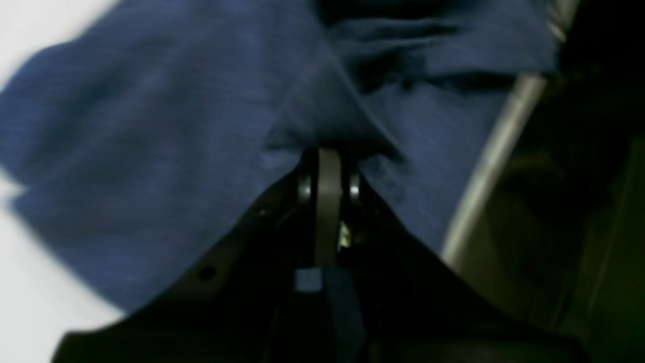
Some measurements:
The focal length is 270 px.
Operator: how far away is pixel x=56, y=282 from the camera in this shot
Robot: ~106 mm
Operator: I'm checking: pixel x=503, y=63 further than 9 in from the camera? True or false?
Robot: False
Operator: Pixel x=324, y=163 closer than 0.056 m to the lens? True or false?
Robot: False
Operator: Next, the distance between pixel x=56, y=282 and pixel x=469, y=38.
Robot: ~239 mm
